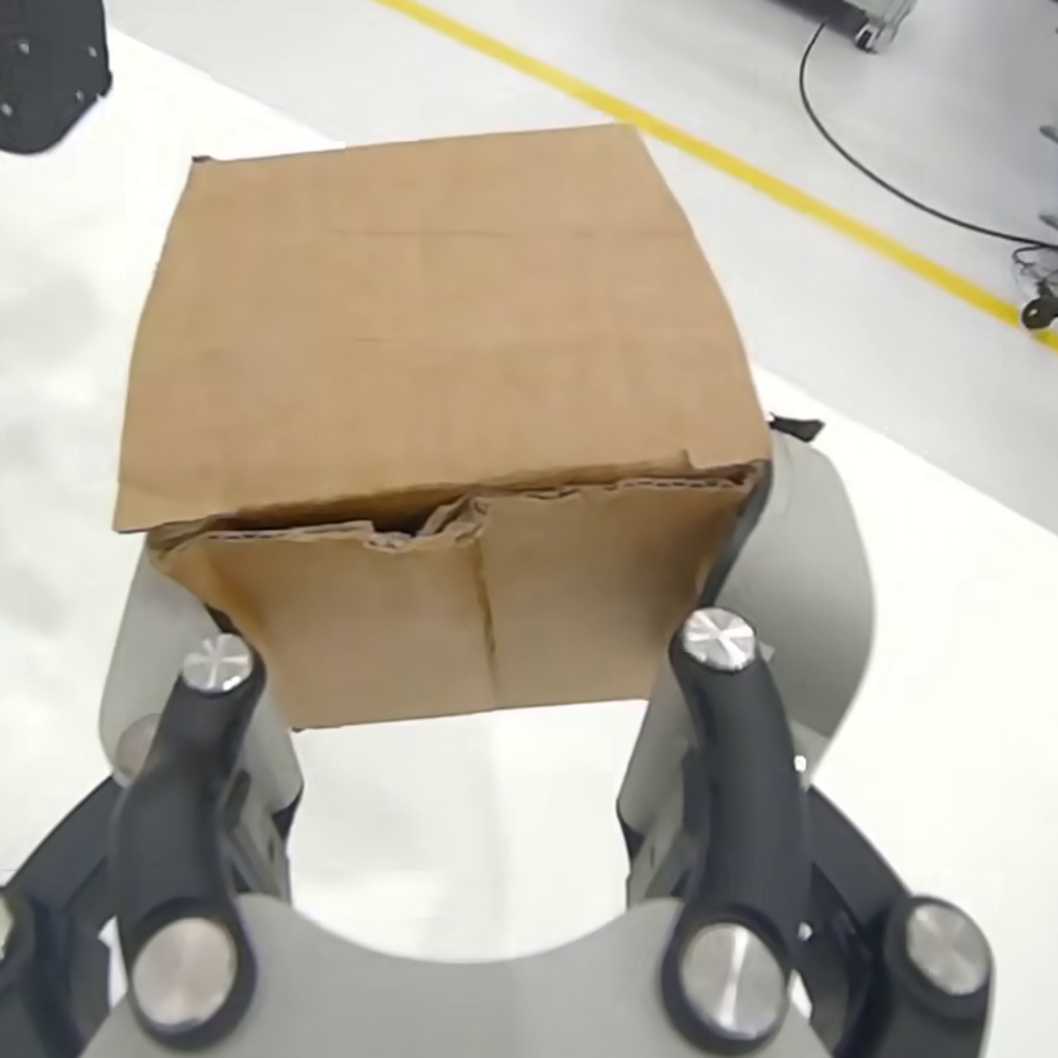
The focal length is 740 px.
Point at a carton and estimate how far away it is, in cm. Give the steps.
Location: (438, 400)
Edge pixels: (120, 458), (757, 398)
Apparent size = √((757 − 120)² + (458 − 398)²) = 640 px
Actual size ≈ 8.3 cm
Distance from the camera = focal length × actual size / apparent size = 740 × 8.3 / 640 = 9.6 cm
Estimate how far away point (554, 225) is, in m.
0.11
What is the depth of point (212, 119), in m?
0.48
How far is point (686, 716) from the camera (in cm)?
8.6
